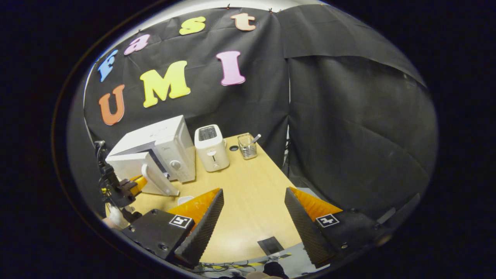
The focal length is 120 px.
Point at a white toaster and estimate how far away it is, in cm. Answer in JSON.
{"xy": [209, 140], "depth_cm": 50.0}
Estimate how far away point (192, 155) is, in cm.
56.0
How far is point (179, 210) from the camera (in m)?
0.08
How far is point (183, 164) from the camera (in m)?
0.42
